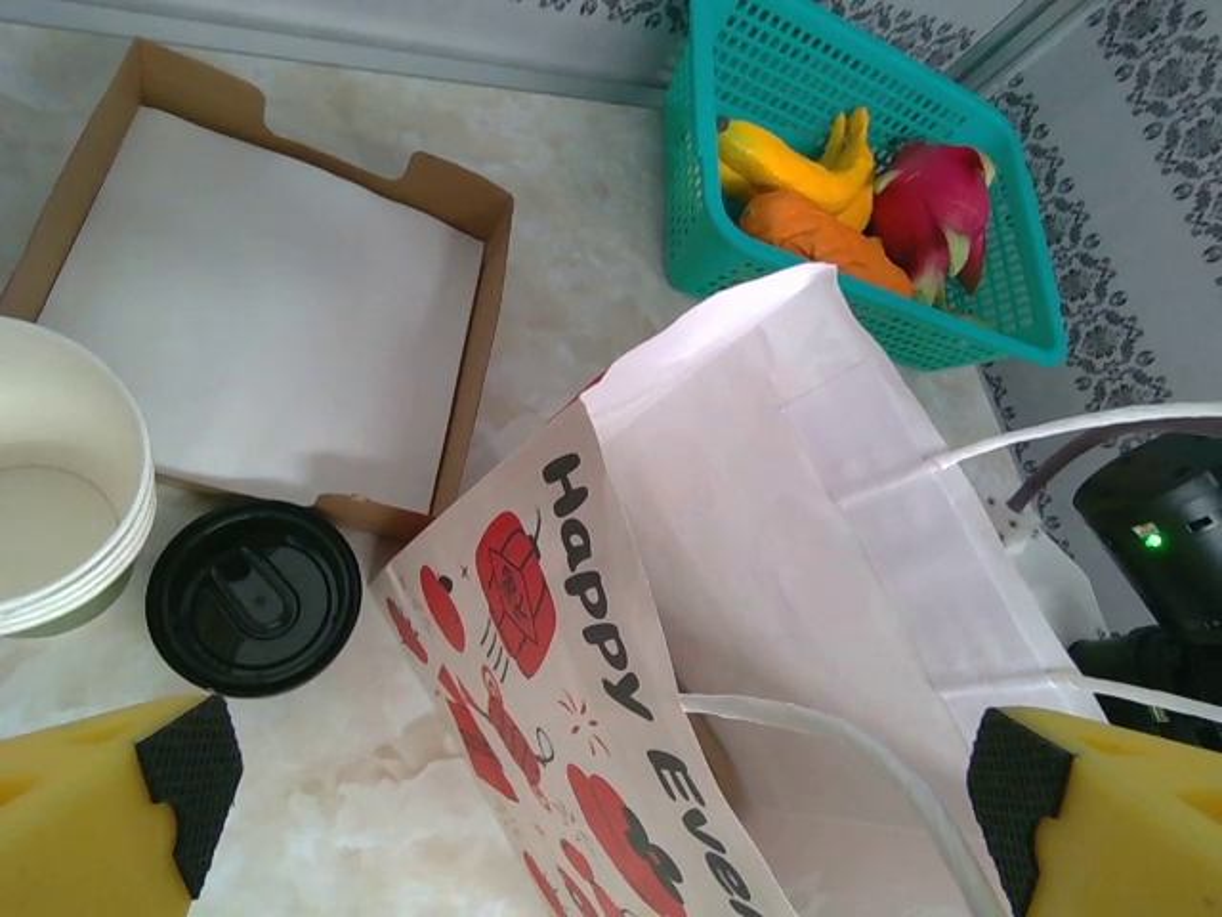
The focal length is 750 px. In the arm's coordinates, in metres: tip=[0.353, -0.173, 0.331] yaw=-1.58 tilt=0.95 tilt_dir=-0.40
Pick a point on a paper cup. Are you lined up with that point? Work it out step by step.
Paper cup: pixel (79, 488)
Spot straight below the gripper: (280, 765)
Gap right in the picture ≈ -0.101 m
Gap up in the picture ≈ 0.103 m
Picture right, in the arm's axes = (cos(yaw), sin(yaw)) = (cos(-1.58), sin(-1.58)) = (-0.009, -1.000)
Picture up, in the arm's axes = (-sin(yaw), cos(yaw)) = (1.000, -0.009)
Move = gap right × picture right + gap up × picture up = -0.101 × (-0.009, -1.000) + 0.103 × (1.000, -0.009) = (0.104, 0.100) m
New position = tip + move = (0.353, -0.173) + (0.104, 0.100) = (0.457, -0.073) m
Length of the move = √(0.104² + 0.100²) = 0.144 m
Lined up (within 0.02 m)? 0.144 ≥ 0.02, so no
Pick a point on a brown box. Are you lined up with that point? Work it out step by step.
Brown box: pixel (159, 77)
Spot straight below the gripper: (280, 765)
Gap right in the picture ≈ -0.121 m
Gap up in the picture ≈ 0.332 m
Picture right, in the arm's axes = (cos(yaw), sin(yaw)) = (cos(-1.58), sin(-1.58)) = (-0.009, -1.000)
Picture up, in the arm's axes = (-sin(yaw), cos(yaw)) = (1.000, -0.009)
Move = gap right × picture right + gap up × picture up = -0.121 × (-0.009, -1.000) + 0.332 × (1.000, -0.009) = (0.333, 0.118) m
New position = tip + move = (0.353, -0.173) + (0.333, 0.118) = (0.686, -0.055) m
Length of the move = √(0.333² + 0.118²) = 0.353 m
Lined up (within 0.02 m)? 0.353 ≥ 0.02, so no
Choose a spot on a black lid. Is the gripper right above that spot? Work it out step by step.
Black lid: pixel (252, 600)
Spot straight below the gripper: (280, 765)
Gap right in the picture ≈ -0.027 m
Gap up in the picture ≈ 0.072 m
Picture right, in the arm's axes = (cos(yaw), sin(yaw)) = (cos(-1.58), sin(-1.58)) = (-0.009, -1.000)
Picture up, in the arm's axes = (-sin(yaw), cos(yaw)) = (1.000, -0.009)
Move = gap right × picture right + gap up × picture up = -0.027 × (-0.009, -1.000) + 0.072 × (1.000, -0.009) = (0.072, 0.026) m
New position = tip + move = (0.353, -0.173) + (0.072, 0.026) = (0.425, -0.147) m
Length of the move = √(0.072² + 0.026²) = 0.077 m
Lined up (within 0.02 m)? 0.077 ≥ 0.02, so no
